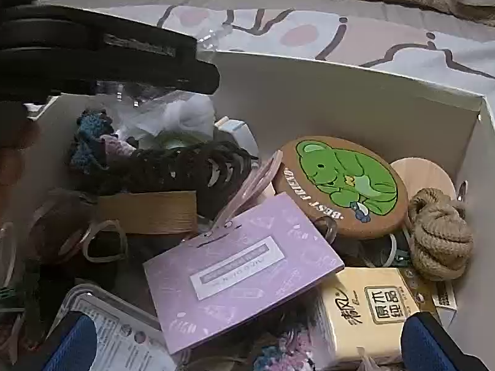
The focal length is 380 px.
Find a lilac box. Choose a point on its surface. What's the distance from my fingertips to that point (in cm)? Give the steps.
Where the fingertips would meet: at (254, 312), depth ≈ 12.9 cm
Lilac box: at (208, 286), depth ≈ 18.9 cm
Ahead = object depth - fingertip depth = 18.9 - 12.9 = 6.0 cm
Right of the fingertips ≈ -2.3 cm
Down from the fingertips ≈ 0.3 cm
Straight-line distance = √(ahead² + right² + down²) = √(6.0² + (-2.3)² + 0.3²) = 6.4 cm
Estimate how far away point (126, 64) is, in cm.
12.2
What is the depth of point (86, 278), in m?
0.224
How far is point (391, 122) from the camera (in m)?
0.260
